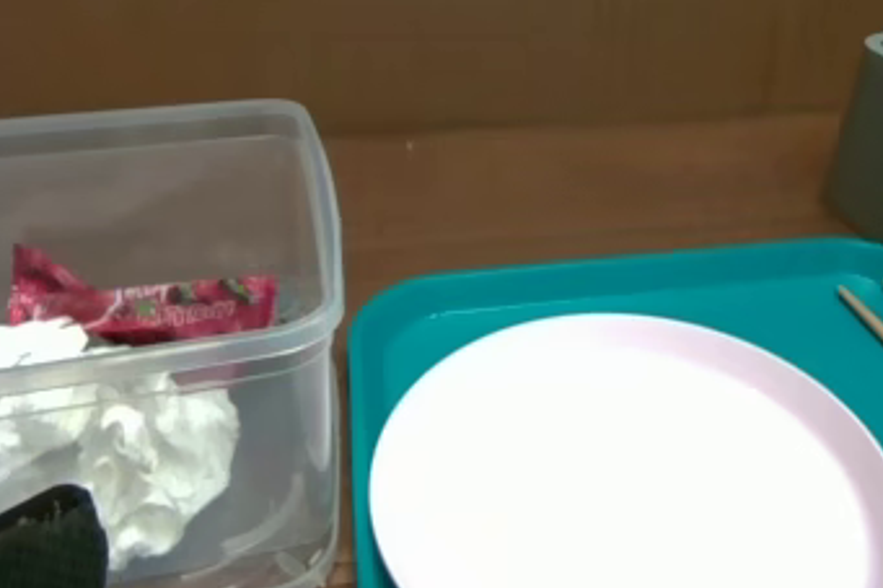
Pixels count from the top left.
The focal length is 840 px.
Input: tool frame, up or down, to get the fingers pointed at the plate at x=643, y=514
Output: down
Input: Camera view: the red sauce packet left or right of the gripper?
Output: left
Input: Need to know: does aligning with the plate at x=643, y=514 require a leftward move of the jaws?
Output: no
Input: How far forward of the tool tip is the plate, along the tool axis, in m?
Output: 0.157
